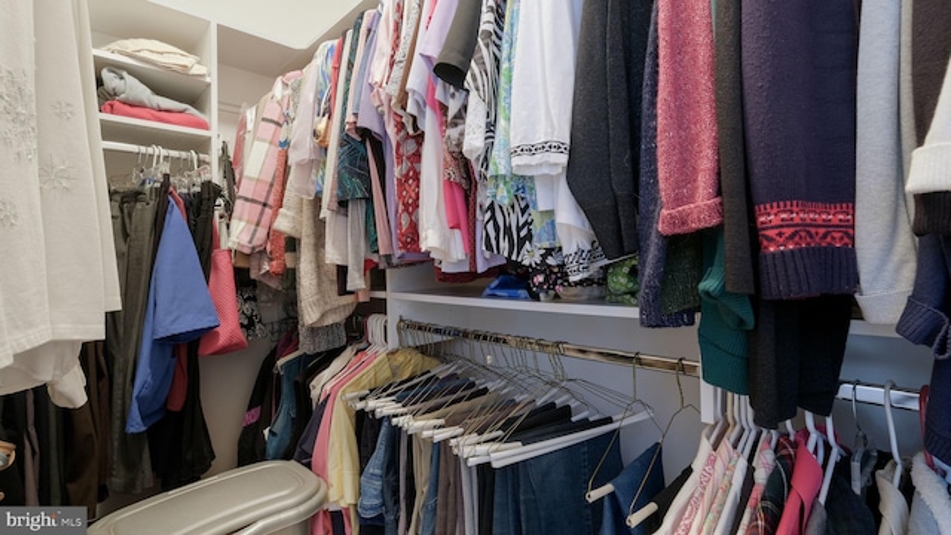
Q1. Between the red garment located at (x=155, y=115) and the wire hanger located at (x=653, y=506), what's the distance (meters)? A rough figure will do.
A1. about 1.69 m

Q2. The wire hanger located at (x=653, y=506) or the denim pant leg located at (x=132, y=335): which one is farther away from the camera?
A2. the denim pant leg

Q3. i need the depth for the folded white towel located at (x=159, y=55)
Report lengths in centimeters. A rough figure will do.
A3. about 165 cm

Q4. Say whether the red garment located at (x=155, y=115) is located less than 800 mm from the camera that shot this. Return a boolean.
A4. false

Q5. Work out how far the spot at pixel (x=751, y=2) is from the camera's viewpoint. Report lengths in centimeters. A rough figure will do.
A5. about 67 cm

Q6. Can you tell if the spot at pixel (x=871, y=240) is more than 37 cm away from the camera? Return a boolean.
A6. true

